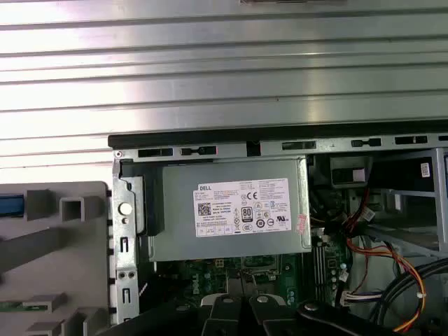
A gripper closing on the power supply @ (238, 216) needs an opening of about 7.5 centimetres.
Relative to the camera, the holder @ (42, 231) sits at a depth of 34.1 centimetres.
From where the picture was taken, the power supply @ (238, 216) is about 22.1 centimetres away.
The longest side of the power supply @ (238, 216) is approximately 11.5 centimetres.
